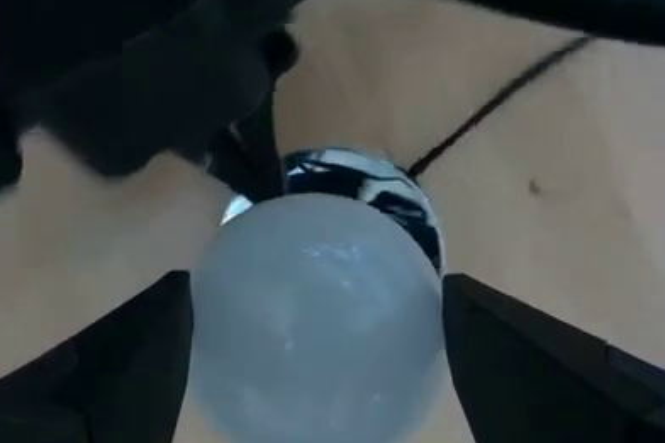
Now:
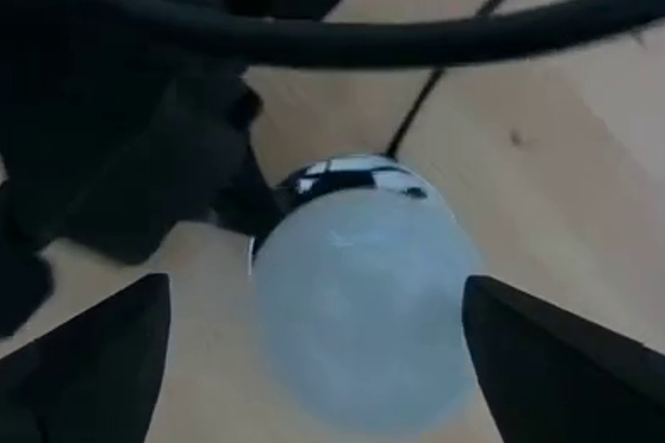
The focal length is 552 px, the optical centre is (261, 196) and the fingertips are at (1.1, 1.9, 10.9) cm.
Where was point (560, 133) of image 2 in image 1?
[583, 196]
